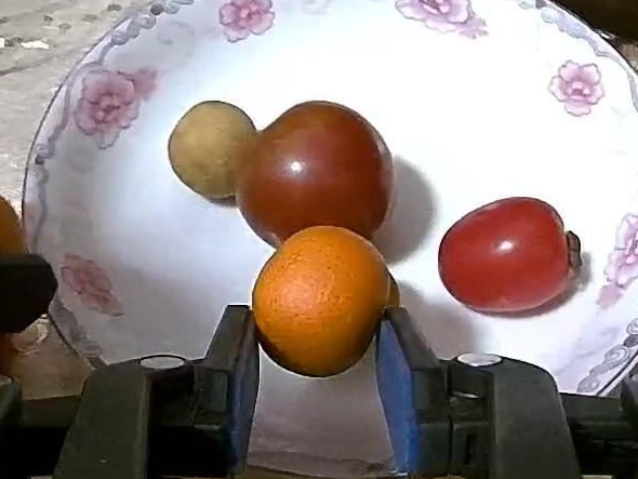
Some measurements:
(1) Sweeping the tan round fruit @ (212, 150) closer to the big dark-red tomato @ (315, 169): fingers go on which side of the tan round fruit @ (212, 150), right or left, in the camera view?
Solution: left
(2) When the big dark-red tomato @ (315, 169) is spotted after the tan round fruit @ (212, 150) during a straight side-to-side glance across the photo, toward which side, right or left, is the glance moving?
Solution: right
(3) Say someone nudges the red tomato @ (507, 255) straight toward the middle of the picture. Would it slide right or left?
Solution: left
